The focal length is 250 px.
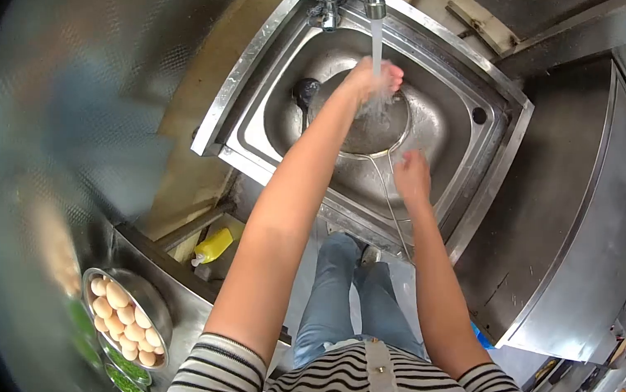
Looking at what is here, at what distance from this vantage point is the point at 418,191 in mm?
389

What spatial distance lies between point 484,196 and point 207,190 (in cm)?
96.0

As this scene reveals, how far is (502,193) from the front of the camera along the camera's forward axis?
0.439m

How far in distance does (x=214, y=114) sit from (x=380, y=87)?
0.288 m

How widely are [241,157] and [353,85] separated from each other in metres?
0.280

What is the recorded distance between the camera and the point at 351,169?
0.645 metres

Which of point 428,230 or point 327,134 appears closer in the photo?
point 327,134

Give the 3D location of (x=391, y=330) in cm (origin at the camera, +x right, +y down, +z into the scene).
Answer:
(18.7, 34.4, 55.7)

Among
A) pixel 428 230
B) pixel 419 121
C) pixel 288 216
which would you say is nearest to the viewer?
pixel 288 216

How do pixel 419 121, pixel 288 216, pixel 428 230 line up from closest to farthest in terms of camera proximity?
pixel 288 216
pixel 428 230
pixel 419 121

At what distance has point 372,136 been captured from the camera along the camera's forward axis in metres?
0.502

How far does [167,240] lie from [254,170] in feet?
1.282

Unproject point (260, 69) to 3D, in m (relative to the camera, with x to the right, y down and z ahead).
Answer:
(-0.109, -0.242, 0.442)

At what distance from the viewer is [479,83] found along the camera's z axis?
432mm

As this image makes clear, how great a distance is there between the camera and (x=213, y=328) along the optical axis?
0.196m

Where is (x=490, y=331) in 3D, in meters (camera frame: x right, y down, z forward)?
(0.293, 0.240, 0.311)

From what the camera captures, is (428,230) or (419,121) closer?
(428,230)

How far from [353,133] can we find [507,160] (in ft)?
1.055

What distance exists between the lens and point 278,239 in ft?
0.888

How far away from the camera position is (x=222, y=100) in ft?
1.345

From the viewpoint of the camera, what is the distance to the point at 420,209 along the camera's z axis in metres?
0.376

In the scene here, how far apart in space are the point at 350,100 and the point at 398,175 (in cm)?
17.8
